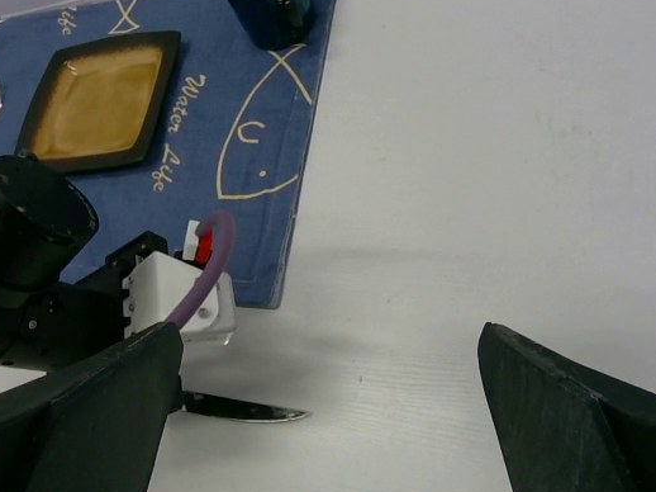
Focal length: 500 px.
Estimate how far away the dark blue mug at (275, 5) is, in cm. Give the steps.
True span ≈ 8.5 cm
Endpoints: (231, 5), (310, 5)
Span in the image = 310 - 231 = 79 px
Distance = focal length · true span / span in the image = 500 · 8.5 / 79 = 53.8 cm
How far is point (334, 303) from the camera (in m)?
0.42
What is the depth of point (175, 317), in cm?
26.5
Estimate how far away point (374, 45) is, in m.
0.53
